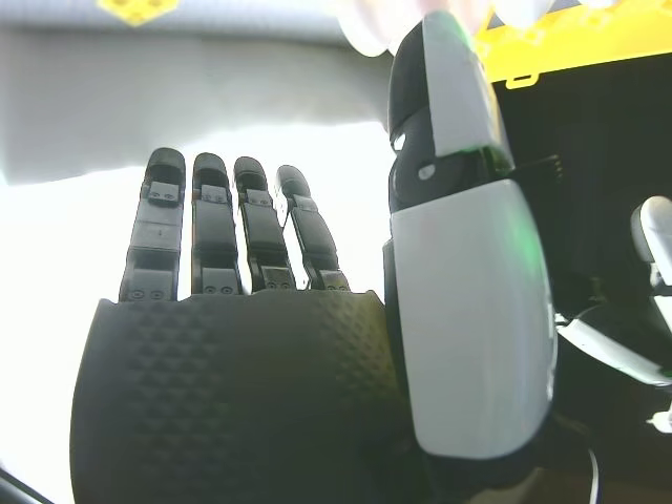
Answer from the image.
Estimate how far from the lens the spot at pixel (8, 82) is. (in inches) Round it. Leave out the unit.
11
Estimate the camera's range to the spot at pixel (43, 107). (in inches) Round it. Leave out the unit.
12
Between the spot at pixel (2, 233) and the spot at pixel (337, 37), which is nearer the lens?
spot at pixel (2, 233)
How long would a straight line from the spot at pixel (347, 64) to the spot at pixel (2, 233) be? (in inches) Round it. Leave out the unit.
17
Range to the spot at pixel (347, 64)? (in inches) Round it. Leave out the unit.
17
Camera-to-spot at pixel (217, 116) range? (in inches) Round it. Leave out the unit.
14
